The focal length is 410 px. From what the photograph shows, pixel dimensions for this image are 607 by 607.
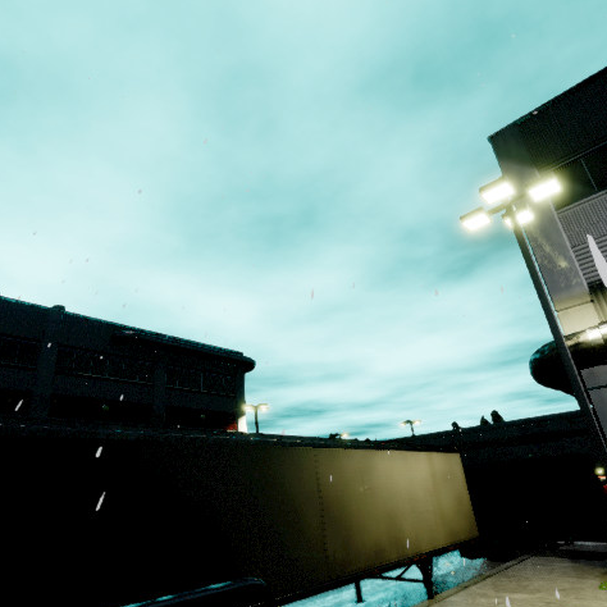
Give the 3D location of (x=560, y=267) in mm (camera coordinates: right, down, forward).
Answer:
(8164, -1132, 14227)

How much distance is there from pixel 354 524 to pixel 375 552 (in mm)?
921

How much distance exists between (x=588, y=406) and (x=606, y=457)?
3.57 feet

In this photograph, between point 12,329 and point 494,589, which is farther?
point 12,329

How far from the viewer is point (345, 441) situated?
9909 mm

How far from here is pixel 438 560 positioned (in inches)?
698

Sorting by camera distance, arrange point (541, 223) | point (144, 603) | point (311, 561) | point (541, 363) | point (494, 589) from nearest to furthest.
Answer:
point (144, 603) → point (311, 561) → point (494, 589) → point (541, 363) → point (541, 223)

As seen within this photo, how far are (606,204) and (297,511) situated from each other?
13.4 metres

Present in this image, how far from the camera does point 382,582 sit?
14132mm

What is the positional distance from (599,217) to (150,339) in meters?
26.1

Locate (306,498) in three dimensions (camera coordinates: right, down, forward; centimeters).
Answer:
(2, 397, 822)

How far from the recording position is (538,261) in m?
14.7

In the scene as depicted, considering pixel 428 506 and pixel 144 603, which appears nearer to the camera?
pixel 144 603

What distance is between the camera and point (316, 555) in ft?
25.9

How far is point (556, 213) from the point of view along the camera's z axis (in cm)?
1496

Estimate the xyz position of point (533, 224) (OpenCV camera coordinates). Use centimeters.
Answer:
(778, -266, 1512)

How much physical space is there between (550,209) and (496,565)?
1318 centimetres

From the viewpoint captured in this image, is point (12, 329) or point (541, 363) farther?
point (12, 329)

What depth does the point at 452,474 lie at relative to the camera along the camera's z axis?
13437 millimetres

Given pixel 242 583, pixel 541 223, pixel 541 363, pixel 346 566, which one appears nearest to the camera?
pixel 242 583

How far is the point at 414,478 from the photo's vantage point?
11.6 meters

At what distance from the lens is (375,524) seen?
961 cm

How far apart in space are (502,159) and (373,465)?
12622 mm
